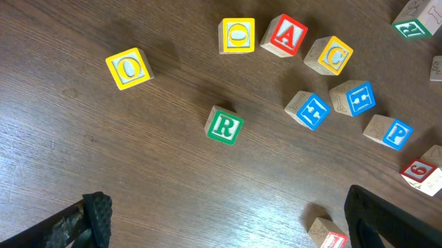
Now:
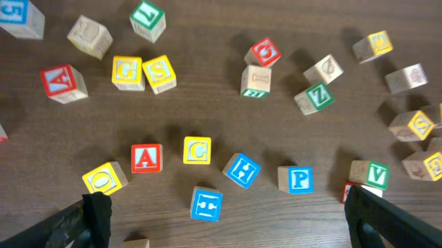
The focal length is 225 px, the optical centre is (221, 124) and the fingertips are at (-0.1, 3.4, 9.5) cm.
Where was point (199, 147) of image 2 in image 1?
[338, 54]
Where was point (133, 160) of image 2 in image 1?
[276, 30]
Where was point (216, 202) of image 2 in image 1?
[322, 114]
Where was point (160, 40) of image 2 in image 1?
out of view
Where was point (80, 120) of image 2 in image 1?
out of view
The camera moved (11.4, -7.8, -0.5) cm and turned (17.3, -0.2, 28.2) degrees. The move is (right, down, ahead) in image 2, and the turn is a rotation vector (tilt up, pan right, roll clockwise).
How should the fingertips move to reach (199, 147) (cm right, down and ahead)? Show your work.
In image 1: (338, 54)
Lens distortion: small
Corrected for the turn = (338, 54) rotated by (-17.3, 0.2, -28.2) degrees = (302, 79)
Shift in x = 302 - 199 = 103 px
Pixels from centre = 302 - 221 = 81 px
Depth = (focal length × move right - pixels from centre × move ahead) / shift = (225 × 11.4 - 81 × (-0.5)) / 103 = (2565 - (-40.5)) / 103 = 2605.5 / 103 = 25.3 cm
Right of the camera = (x - centre x) × depth / focal length = (199 - 221) × 25.3 / 225 = -2.5 cm
Down from the camera = (y - centre y) × depth / focal length = (147 - 124) × 25.3 / 225 = 2.6 cm
From the fingertips = (right, down, depth) - fingertips = (-2.5, 2.6, 25.3) - (-0.1, 3.4, 9.5) = (-2.4, -0.8, 15.8) cm
Is that point where the fingertips would close? no
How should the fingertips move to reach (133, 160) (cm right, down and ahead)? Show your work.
In image 1: (276, 30)
Lens distortion: small
Corrected for the turn = (276, 30) rotated by (-17.3, 0.2, -28.2) degrees = (241, 87)
Shift in x = 241 - 133 = 108 px
Pixels from centre = 241 - 221 = 20 px
Depth = (focal length × move right - pixels from centre × move ahead) / shift = (225 × 11.4 - 20 × (-0.5)) / 108 = (2565 - (-10)) / 108 = 2575 / 108 = 23.8 cm
Right of the camera = (x - centre x) × depth / focal length = (133 - 221) × 23.8 / 225 = -9.3 cm
Down from the camera = (y - centre y) × depth / focal length = (160 - 124) × 23.8 / 225 = 3.8 cm
From the fingertips = (right, down, depth) - fingertips = (-9.3, 3.8, 23.8) - (-0.1, 3.4, 9.5) = (-9.2, 0.4, 14.3) cm
Is that point where the fingertips would close? no
